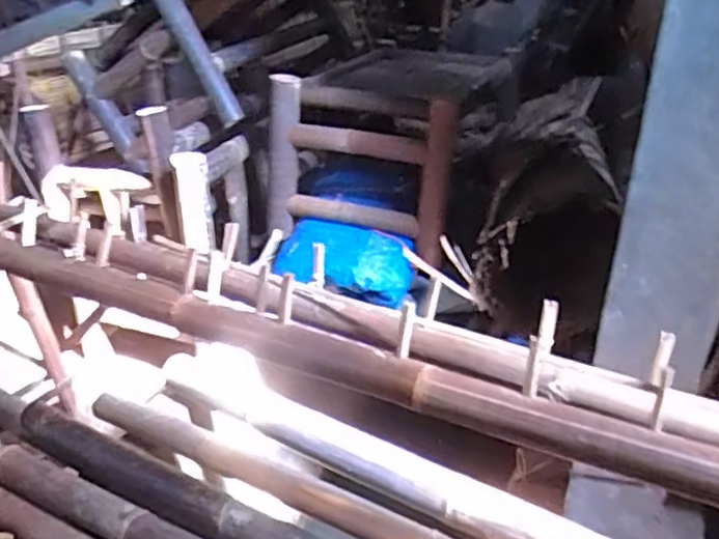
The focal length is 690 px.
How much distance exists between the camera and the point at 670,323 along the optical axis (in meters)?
1.38

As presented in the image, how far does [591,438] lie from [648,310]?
2.204 ft

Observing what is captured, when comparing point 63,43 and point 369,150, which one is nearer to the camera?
point 369,150

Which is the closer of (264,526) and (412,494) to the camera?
(264,526)

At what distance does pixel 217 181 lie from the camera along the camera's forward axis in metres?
2.10

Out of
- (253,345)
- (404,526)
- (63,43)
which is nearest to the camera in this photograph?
(253,345)

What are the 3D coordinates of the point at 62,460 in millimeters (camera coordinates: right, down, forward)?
(-618, 398, 1444)

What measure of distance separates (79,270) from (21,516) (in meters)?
0.57

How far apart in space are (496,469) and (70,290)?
1315 millimetres

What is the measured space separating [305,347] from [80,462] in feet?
2.39

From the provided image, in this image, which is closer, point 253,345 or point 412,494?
point 253,345

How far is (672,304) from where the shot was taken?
1.36m

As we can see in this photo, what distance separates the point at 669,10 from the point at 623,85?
897mm

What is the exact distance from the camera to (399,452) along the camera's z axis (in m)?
1.46

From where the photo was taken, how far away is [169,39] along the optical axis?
7.035 feet

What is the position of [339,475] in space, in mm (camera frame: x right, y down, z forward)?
(-42, 436, 1470)

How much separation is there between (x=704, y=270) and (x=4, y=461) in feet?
4.73

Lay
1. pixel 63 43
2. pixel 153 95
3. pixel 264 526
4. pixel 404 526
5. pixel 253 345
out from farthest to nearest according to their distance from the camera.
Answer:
pixel 153 95, pixel 63 43, pixel 404 526, pixel 264 526, pixel 253 345

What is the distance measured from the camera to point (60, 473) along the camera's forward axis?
55.19 inches

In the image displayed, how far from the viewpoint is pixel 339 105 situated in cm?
196.3

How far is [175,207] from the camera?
2.04 metres

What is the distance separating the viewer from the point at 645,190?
1.26 meters

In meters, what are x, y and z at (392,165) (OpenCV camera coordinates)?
(0.094, -0.295, 1.963)
